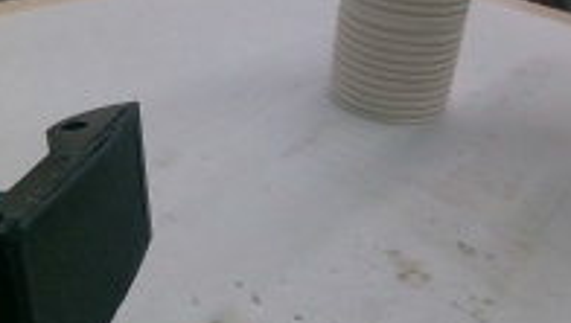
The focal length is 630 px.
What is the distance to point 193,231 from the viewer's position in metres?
0.253

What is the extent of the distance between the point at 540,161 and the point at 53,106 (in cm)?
25.6

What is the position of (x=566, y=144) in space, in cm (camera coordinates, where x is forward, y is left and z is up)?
(35.3, -16.2, 1.0)

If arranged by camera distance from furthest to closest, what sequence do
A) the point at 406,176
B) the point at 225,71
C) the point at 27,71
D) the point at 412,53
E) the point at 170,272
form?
the point at 225,71 → the point at 27,71 → the point at 412,53 → the point at 406,176 → the point at 170,272

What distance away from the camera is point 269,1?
0.520 meters

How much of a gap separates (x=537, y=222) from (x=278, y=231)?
11.8cm

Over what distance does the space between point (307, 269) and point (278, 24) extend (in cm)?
27.6

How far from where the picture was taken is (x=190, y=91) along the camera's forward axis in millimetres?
361

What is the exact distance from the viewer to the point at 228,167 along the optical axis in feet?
0.966

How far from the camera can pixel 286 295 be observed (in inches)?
8.92

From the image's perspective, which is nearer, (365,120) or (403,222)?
(403,222)

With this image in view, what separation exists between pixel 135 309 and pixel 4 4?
1.047ft

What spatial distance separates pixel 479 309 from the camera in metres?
0.228

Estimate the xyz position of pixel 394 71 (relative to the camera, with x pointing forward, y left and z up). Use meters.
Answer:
(0.335, -0.059, 0.049)

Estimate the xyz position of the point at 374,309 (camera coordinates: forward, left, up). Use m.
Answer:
(0.224, -0.032, -0.052)

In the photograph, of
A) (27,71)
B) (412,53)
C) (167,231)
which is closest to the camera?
(167,231)

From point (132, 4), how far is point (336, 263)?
1.026ft

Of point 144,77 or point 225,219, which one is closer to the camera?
point 225,219

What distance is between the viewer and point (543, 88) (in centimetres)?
42.3

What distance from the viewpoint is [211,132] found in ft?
1.055

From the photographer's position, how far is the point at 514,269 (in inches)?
9.82

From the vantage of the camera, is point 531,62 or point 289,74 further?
point 531,62

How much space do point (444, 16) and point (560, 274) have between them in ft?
0.474
